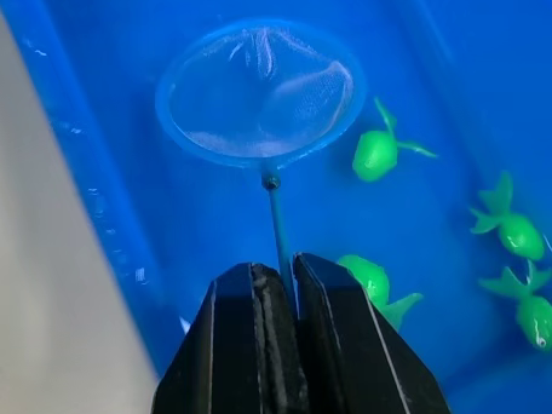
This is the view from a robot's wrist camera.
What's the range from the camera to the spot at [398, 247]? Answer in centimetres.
19.3
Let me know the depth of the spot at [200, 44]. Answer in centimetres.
17.3
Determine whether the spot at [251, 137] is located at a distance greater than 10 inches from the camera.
nope
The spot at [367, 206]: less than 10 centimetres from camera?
nope
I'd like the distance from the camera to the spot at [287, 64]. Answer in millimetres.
176
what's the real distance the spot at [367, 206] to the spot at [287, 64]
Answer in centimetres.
6.4
